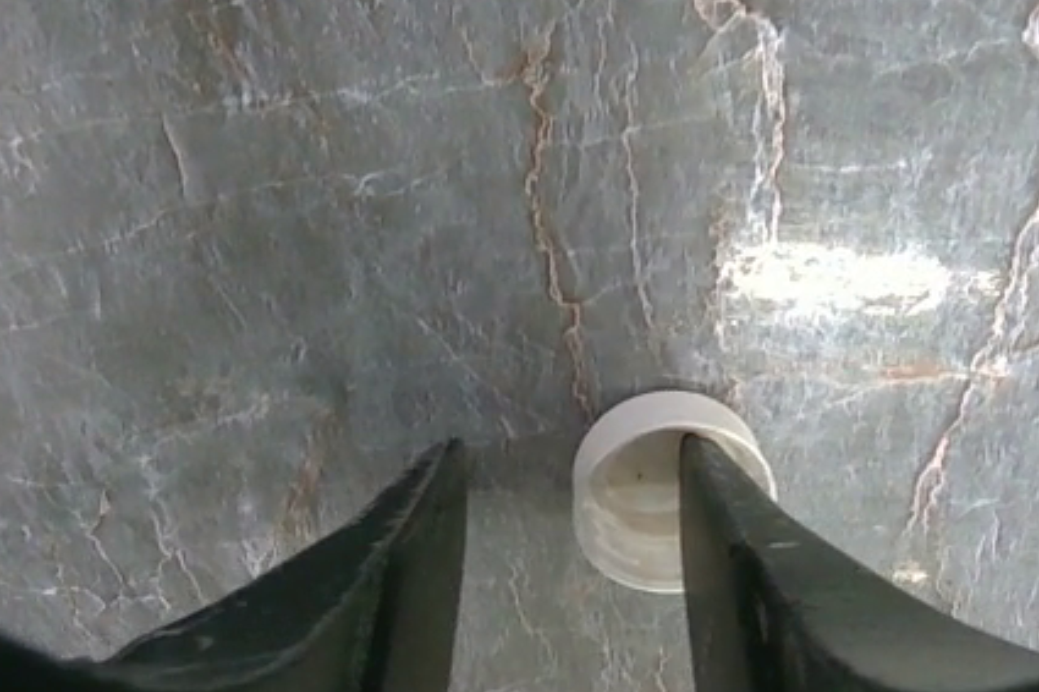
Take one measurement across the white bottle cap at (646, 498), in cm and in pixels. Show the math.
Actual size ≈ 3.5 cm
Opposite edges: (587, 557), (733, 412)
Size in pixels = √((733 − 587)² + (557 − 412)²) = 206 px
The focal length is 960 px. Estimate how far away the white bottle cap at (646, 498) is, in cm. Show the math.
Depth = focal length × actual size ÷ size in pixels = 960 × 3.5 ÷ 206 = 16.3 cm
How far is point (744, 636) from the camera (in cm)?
9.6
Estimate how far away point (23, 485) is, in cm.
15.1
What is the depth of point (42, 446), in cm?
14.8
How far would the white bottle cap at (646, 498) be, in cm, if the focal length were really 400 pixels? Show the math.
Depth = focal length × actual size ÷ size in pixels = 400 × 3.5 ÷ 206 = 6.8 cm
